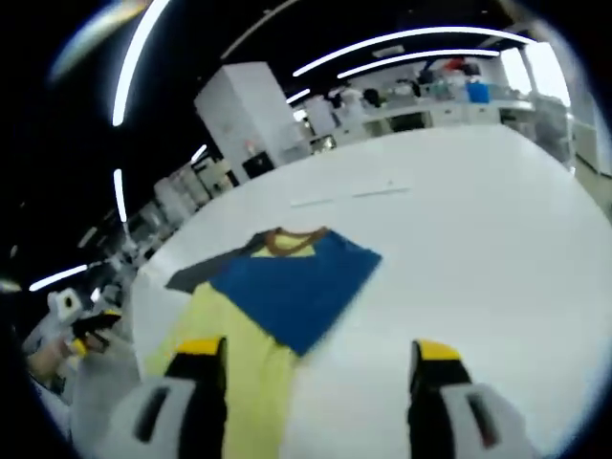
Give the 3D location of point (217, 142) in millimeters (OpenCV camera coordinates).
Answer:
(-1687, -1825, 2787)

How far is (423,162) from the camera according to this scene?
418 mm

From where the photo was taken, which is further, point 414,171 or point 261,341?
point 414,171

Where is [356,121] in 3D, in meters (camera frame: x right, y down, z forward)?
(0.474, -1.483, 1.980)

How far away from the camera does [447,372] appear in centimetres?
6.3

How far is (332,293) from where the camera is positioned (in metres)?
0.23

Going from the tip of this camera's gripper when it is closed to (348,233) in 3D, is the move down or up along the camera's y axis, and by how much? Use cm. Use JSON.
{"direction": "up", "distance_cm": 7.8}

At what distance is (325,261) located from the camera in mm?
277

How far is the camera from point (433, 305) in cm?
16.2

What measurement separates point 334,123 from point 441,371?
2.59 metres

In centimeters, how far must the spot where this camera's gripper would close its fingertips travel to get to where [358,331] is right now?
6.6

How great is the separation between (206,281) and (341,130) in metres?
2.27

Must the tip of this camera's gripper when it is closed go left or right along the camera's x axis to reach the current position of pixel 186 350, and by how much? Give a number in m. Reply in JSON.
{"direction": "left", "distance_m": 0.078}

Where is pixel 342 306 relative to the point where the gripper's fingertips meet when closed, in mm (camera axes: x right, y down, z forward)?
(17, 6, 76)

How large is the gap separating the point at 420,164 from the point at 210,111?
11.390 feet

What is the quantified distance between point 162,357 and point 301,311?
316 millimetres

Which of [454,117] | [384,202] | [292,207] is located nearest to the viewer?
[384,202]

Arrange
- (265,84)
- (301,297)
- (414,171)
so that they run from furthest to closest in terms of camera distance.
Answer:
(265,84), (414,171), (301,297)

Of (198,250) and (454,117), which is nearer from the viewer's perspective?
(198,250)

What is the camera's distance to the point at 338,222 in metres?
0.36

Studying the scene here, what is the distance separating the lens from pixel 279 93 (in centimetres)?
265.1

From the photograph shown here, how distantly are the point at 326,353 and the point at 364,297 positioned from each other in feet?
0.24

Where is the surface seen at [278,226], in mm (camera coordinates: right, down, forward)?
(-88, -52, 467)

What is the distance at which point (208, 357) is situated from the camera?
0.08 metres

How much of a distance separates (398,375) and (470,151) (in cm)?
54.9

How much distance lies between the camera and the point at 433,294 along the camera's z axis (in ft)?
0.56

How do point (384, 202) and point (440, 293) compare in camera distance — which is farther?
point (384, 202)
